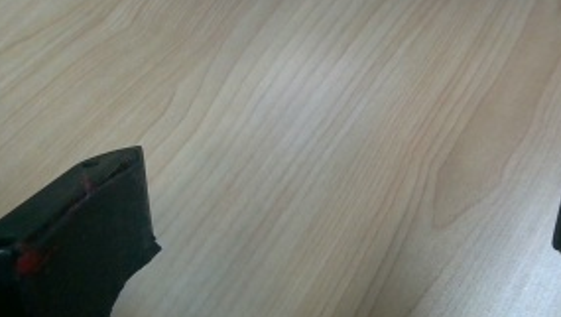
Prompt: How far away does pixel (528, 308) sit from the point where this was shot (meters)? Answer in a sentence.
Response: The distance between the lens and pixel (528, 308) is 0.146 m.

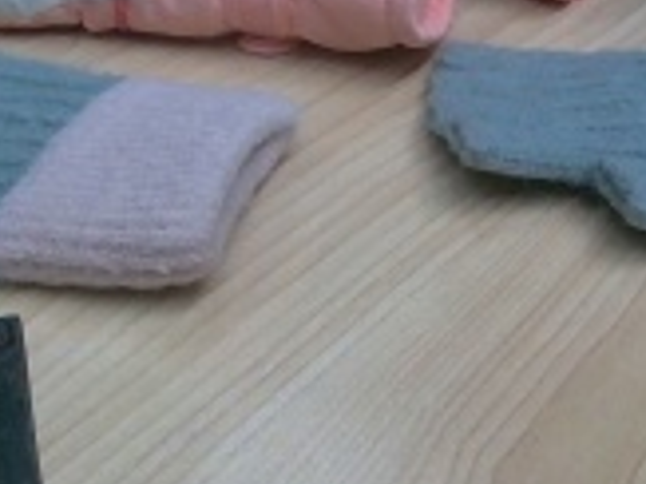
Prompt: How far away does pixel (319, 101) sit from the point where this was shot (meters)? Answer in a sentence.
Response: The distance between the lens and pixel (319, 101) is 0.273 m.

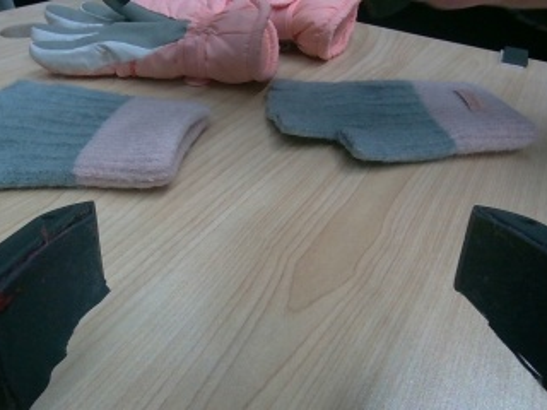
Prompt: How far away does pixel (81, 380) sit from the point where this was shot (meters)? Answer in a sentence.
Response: The distance between the lens and pixel (81, 380) is 0.116 m.

